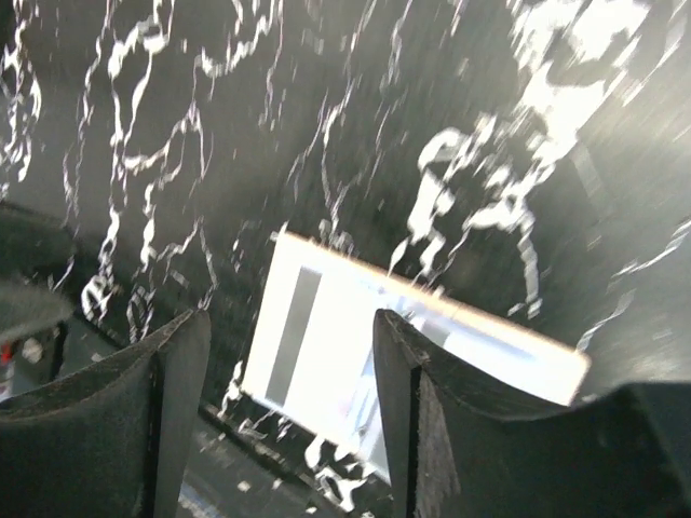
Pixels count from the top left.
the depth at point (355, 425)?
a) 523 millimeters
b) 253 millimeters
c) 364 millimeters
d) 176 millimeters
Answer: b
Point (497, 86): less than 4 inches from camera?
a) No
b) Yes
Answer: a
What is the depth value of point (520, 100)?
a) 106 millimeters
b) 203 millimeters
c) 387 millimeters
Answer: b
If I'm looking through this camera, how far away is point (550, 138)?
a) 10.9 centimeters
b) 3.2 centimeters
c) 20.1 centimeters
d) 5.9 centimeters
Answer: c
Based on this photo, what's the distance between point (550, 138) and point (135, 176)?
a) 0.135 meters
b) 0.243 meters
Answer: b
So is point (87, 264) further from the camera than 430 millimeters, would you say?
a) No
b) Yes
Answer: a
